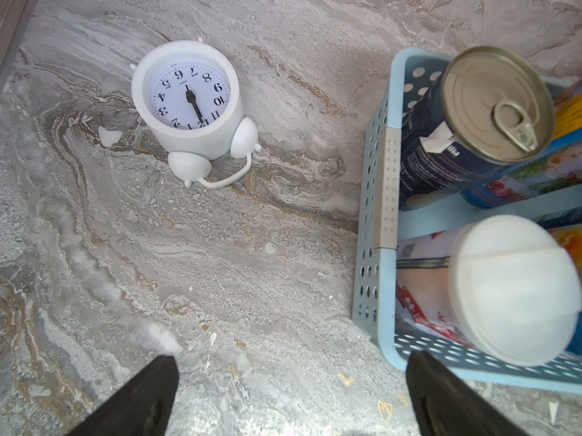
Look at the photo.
Along the gripper's pointing direction, how far is the fingertip plane from the white alarm clock located at column 185, row 89?
7.0 inches.
lateral delta fingertips to the white alarm clock located at column 185, row 89
3.7 inches to the left.
Do we move right or left to line up with the white-lidded can located at column 488, row 286?
Right.
How far is the light blue basket located at column 386, row 224 displaced vertically from the end effector's aim, in the end effector frame?
0.7 inches up.
Where does the light blue basket located at column 386, row 224 sit laterally compared with the fingertips?
2.4 inches to the right.
